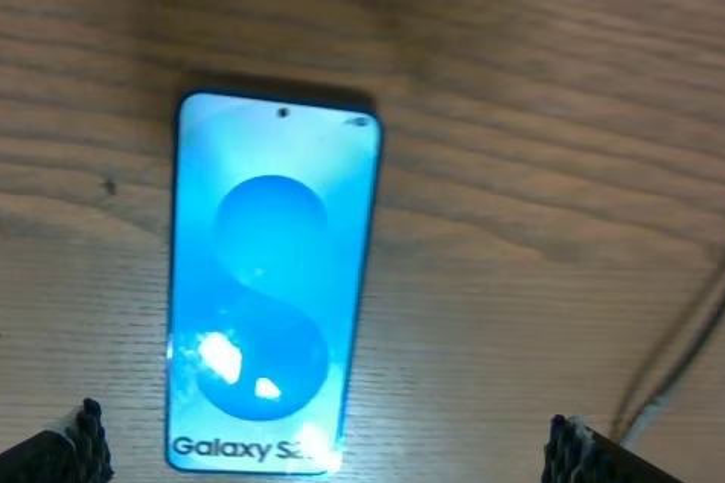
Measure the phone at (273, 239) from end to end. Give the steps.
Real span ~ 15.3 cm
Endpoints: (264, 471), (280, 99)
Apparent span = sqrt((280 - 264)**2 + (471 - 99)**2) = 372 px
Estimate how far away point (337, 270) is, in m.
0.19
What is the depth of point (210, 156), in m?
0.18
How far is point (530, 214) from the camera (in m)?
0.21
